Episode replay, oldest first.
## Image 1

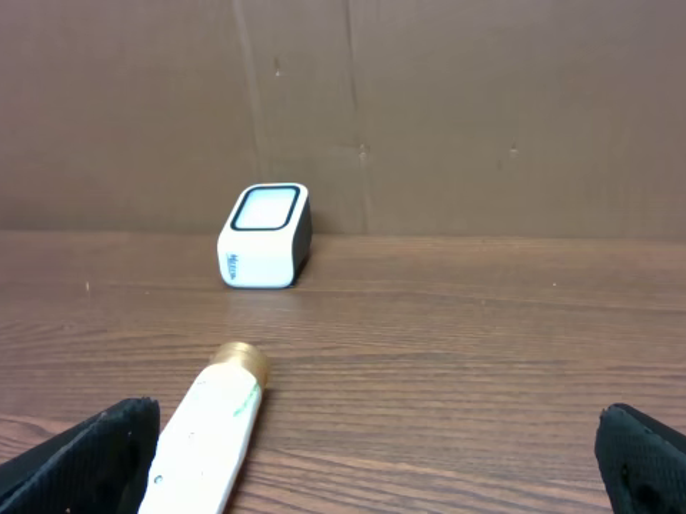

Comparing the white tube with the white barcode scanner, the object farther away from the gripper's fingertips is the white barcode scanner.
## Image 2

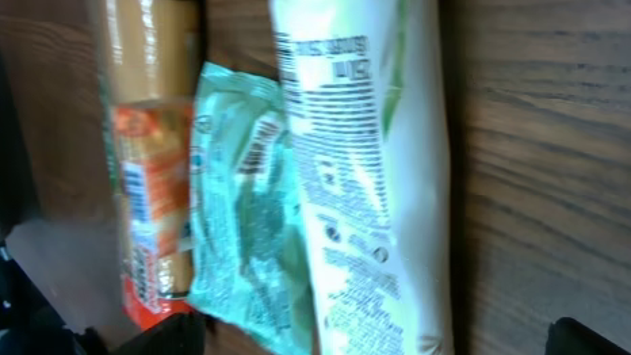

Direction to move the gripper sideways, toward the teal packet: left.
